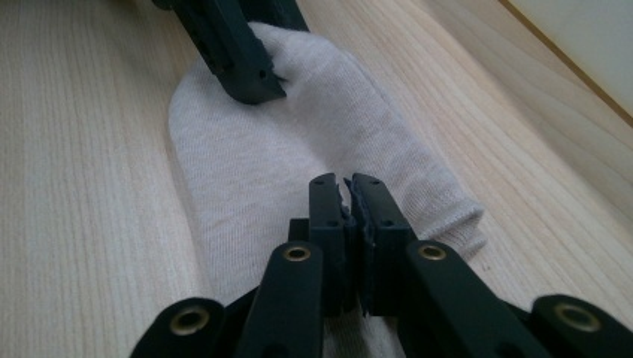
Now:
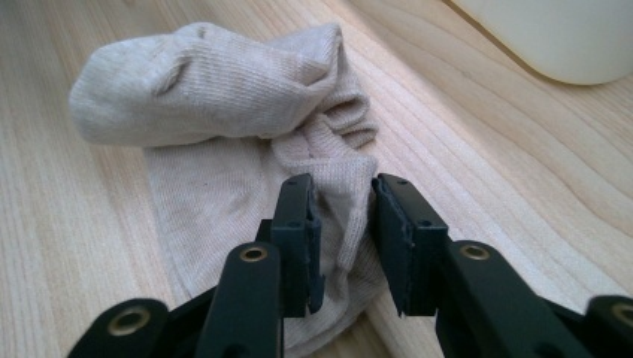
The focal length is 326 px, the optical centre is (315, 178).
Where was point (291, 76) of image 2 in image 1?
moved
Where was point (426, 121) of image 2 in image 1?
[596, 236]
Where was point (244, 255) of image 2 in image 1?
on the gripper
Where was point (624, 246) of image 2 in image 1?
out of view
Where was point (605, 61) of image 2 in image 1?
out of view
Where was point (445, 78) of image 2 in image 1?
[611, 186]
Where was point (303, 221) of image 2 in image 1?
on the gripper
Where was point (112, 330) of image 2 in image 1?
on the gripper
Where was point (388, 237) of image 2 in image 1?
on the gripper
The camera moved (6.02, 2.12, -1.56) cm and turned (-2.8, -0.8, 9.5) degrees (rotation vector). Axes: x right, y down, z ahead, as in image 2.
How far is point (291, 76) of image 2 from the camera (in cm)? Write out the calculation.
In image 1: it moved, so can't triangulate
Depth ~ 8.9 cm
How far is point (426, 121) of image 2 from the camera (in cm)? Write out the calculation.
In image 1: (596, 236)
Lens distortion: small
Corrected for the turn = (596, 236) rotated by (2.8, 0.8, -9.5) degrees = (607, 173)
Disparity in x = 607 - 426 = 181 px
Pixels from centre = 607 - 315 = 292 px
Depth = (focal length * move right - pixels from centre * move ahead) / disparity = (326 * 6.02 - 292 * (-1.56)) / 181 = (1962.52 - (-455.52)) / 181 = 2418.04 / 181 = 13.4 cm
